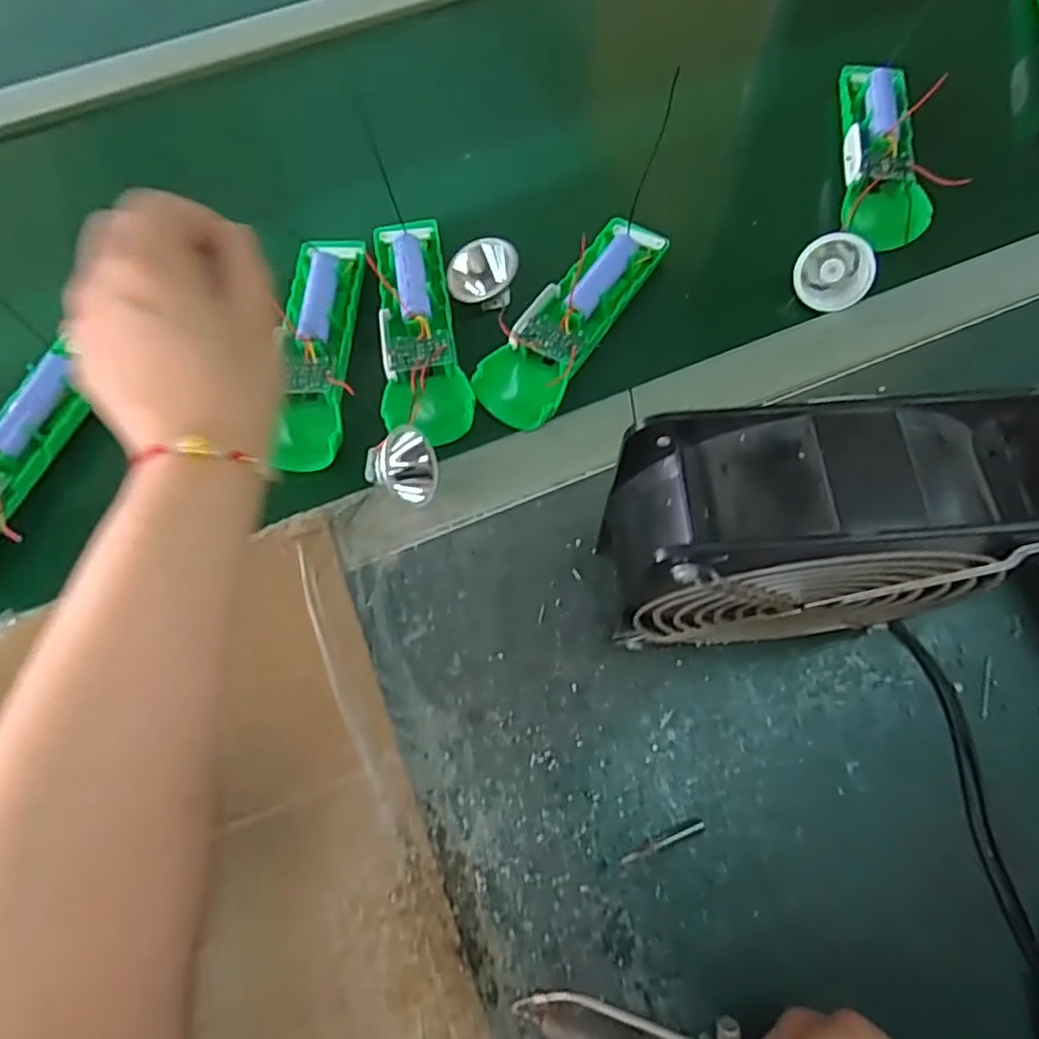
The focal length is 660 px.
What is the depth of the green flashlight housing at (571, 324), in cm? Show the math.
Edges: (631, 223), (495, 419)
True size ≈ 14.7 cm
Apparent size = √((631 − 495)² + (419 − 223)²) = 239 px
Depth = focal length × true size ÷ apparent size = 660 × 14.7 ÷ 239 = 40.6 cm
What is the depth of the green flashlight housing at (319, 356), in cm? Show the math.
Edges: (331, 240), (301, 473)
True size ≈ 14.2 cm
Apparent size = √((331 − 301)² + (473 − 240)²) = 235 px
Depth = focal length × true size ÷ apparent size = 660 × 14.2 ÷ 235 = 39.9 cm
